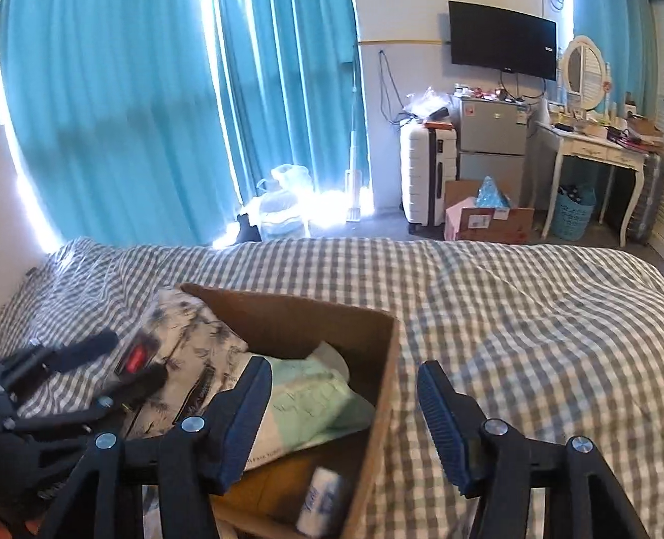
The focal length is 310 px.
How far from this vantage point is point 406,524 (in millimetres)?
196

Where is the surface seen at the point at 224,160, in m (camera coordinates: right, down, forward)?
(-0.733, -0.743, 1.953)

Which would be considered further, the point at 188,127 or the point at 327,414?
the point at 188,127

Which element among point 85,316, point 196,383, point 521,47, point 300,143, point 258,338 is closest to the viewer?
point 196,383

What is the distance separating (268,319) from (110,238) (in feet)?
3.940

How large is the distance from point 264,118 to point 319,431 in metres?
2.163

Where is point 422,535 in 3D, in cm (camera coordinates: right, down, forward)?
(7.3, 22.1, 18.2)

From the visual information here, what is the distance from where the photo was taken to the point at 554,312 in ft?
1.059

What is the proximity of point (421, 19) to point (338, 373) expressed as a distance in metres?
2.048

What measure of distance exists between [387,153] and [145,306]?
6.063 feet

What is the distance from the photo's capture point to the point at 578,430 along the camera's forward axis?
17.1 centimetres

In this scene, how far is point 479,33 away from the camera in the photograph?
1.312 metres

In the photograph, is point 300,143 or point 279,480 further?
point 300,143

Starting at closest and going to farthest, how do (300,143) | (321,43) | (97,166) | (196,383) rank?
(196,383), (97,166), (321,43), (300,143)

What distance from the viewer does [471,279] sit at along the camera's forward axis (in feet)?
1.330

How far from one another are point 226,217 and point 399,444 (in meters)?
1.983

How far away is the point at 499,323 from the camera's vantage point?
344mm

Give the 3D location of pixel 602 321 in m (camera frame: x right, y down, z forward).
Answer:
(0.301, 0.054, 0.249)

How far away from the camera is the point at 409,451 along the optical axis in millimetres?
254

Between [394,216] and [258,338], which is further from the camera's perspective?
[394,216]

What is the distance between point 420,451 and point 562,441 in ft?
0.438

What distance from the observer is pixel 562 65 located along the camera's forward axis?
4.117 feet

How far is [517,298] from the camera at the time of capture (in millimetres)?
366
